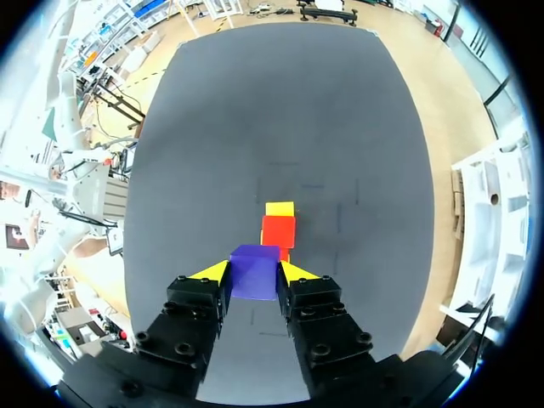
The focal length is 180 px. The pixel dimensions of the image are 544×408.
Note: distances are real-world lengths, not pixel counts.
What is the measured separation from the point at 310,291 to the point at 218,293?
4.4 centimetres

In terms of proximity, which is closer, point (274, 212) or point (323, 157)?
point (274, 212)

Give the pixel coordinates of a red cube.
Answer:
(278, 232)

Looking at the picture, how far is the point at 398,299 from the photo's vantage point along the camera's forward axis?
215mm

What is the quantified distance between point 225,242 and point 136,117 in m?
1.660

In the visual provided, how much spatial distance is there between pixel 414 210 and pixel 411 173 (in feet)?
0.222

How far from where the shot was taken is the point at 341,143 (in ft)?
0.911

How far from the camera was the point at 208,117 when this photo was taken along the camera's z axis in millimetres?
335

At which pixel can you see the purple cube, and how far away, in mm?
[253, 272], 106 mm

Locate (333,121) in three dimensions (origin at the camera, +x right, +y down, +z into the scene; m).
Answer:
(0.132, -0.138, 0.285)

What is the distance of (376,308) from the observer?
223 millimetres

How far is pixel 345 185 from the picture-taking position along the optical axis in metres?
0.267

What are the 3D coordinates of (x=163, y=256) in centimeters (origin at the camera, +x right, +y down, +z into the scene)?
(-19.6, 11.7, 31.1)

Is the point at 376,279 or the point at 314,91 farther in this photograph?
the point at 314,91

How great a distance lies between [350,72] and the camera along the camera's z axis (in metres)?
0.291

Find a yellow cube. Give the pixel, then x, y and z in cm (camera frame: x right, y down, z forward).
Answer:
(280, 208), at (2.1, 1.1, 19.3)

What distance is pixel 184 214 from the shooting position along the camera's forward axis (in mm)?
313

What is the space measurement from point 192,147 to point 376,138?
35.3 cm

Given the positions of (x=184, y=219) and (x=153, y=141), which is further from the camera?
(x=153, y=141)

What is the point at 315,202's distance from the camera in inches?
10.76
